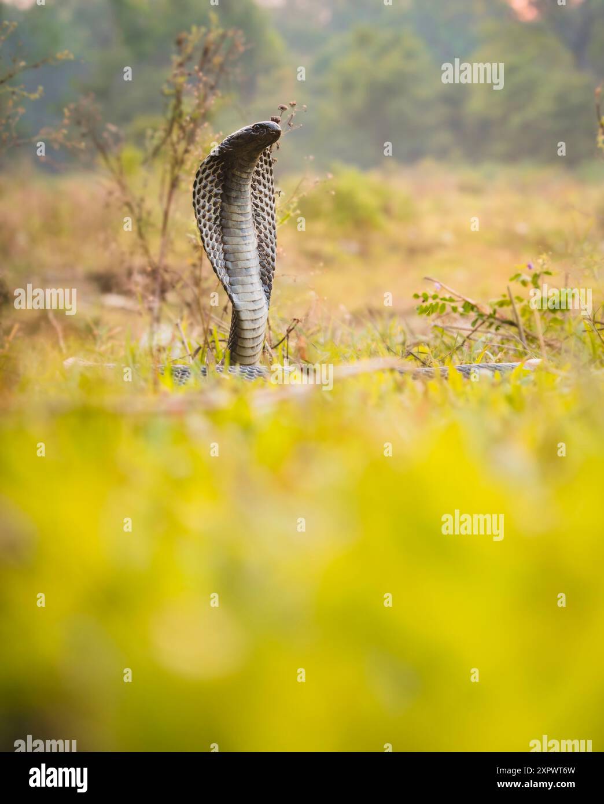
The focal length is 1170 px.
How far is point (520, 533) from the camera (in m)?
0.809
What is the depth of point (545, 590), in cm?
79.6
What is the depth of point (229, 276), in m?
1.563
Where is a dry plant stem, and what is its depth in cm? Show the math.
Location: (486, 310)
Edges: (424, 276), (552, 344)
Apparent size = √((552 - 424)² + (344 - 276)²) = 145 px
Actual size ≈ 20.0 cm
Depth = focal length · actual size / apparent size = 1170 · 20.0 / 145 = 161.4 cm
